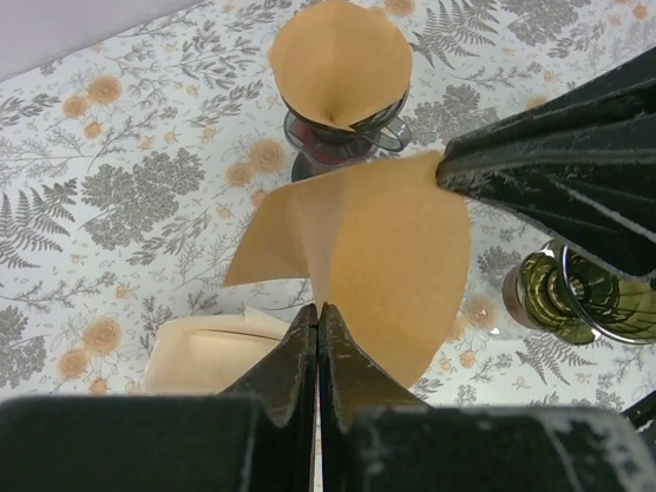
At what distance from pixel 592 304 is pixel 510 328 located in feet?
0.484

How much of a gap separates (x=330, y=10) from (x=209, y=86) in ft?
0.878

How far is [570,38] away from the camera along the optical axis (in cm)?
64.9

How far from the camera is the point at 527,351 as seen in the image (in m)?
0.535

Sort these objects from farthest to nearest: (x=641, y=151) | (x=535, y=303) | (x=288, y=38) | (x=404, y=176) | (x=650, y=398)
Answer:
(x=650, y=398)
(x=535, y=303)
(x=288, y=38)
(x=404, y=176)
(x=641, y=151)

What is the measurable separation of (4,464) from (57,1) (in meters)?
0.637

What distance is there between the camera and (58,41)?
1.849 ft

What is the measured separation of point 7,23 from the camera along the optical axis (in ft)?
1.680

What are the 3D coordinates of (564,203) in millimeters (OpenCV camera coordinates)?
(79, -14, 155)

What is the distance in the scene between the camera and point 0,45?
0.529 m

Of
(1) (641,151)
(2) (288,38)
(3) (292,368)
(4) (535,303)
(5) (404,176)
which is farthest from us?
(4) (535,303)

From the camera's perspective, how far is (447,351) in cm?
52.7

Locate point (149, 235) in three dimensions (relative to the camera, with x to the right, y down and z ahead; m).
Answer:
(-0.207, -0.012, 0.533)

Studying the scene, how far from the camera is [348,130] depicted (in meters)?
0.344

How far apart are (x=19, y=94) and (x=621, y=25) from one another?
0.813m

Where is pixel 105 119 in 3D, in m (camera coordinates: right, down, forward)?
(-0.272, -0.155, 0.564)

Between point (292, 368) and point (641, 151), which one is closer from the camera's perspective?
point (292, 368)

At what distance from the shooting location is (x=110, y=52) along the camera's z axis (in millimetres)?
586

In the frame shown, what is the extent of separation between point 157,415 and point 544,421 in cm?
2.8

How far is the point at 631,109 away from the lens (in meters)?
0.140

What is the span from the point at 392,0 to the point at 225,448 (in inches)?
27.95

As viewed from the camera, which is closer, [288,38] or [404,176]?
[404,176]

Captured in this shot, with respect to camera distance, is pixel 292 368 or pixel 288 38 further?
pixel 288 38
